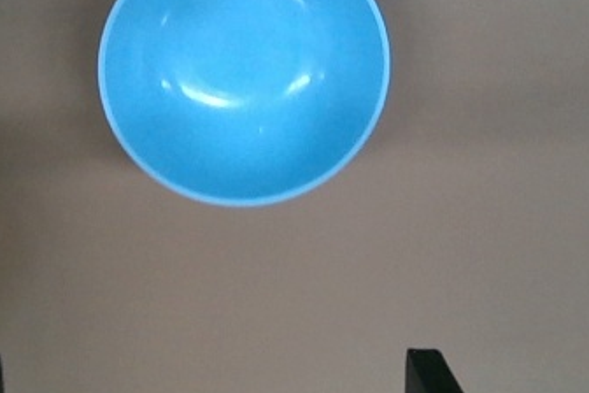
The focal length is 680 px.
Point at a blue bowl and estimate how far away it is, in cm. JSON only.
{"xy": [242, 60], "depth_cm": 35.2}
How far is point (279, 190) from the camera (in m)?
0.34
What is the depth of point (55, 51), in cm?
35.8
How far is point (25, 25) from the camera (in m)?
0.35
